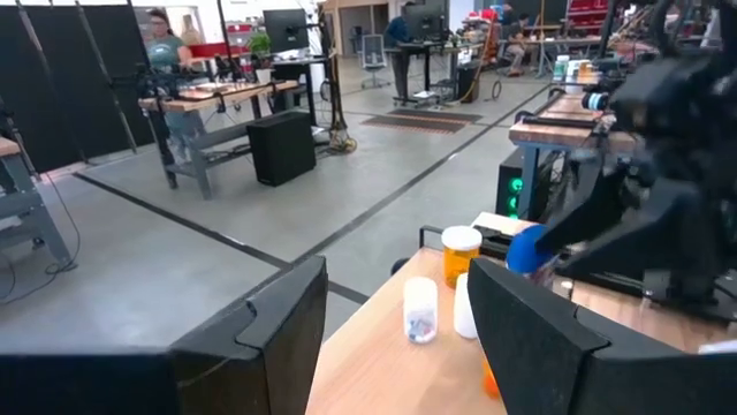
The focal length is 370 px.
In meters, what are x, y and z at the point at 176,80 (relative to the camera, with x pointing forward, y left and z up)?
(3.233, 1.695, 1.138)

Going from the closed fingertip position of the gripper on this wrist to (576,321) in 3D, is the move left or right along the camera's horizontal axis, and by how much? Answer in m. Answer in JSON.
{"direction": "right", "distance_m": 0.028}

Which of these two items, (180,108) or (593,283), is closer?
(593,283)

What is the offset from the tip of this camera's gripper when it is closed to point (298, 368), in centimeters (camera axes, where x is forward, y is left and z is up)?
(-3.4, 2.5, -1.3)

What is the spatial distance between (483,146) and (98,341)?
374.7 centimetres

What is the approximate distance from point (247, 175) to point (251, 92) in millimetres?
967

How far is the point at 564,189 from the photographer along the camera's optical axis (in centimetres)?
250.8

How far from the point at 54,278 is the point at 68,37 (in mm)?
2983

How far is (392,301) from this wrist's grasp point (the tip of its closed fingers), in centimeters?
34.6

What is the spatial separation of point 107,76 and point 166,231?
263.6 centimetres

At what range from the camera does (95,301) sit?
2.12m

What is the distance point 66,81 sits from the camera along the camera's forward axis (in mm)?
3948

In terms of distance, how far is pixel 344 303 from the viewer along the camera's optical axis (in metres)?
1.99

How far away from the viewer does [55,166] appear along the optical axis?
13.215 feet

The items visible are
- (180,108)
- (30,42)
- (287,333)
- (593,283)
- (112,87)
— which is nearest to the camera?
(287,333)

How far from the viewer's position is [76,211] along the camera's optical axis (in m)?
3.28

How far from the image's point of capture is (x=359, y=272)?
2.24 m

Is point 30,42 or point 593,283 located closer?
point 593,283

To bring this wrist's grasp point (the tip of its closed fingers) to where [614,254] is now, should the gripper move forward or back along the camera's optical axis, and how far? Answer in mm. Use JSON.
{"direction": "forward", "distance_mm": 155}

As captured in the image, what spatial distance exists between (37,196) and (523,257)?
2.94 m

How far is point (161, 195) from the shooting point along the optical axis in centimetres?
352.2

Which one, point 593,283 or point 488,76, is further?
point 488,76

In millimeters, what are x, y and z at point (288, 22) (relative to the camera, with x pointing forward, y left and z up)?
(3644, 809, 1846)

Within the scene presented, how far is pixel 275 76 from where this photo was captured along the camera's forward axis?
3.62m

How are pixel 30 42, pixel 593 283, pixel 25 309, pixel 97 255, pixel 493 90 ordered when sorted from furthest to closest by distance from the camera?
pixel 493 90
pixel 30 42
pixel 97 255
pixel 25 309
pixel 593 283

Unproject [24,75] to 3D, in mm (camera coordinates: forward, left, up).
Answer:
(3681, 3446, 1344)

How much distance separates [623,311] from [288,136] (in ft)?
10.82
